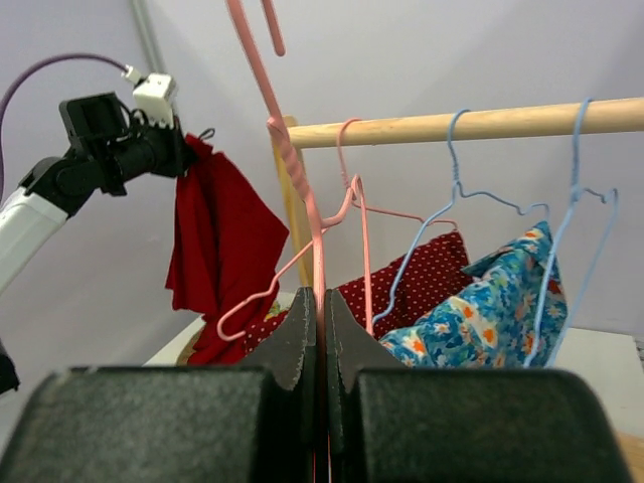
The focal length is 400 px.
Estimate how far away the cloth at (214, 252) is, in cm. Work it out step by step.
Real size ≈ 21.3 cm
Edge pixels: (174, 248), (278, 259)
Size in pixels = sqrt((278 - 174)^2 + (259 - 248)^2) = 105 px
Distance from the camera = focal length * real size / size in pixels = 400 * 21.3 / 105 = 81.1 cm
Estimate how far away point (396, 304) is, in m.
0.571
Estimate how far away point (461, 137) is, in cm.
40.7
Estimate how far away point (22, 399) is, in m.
0.835
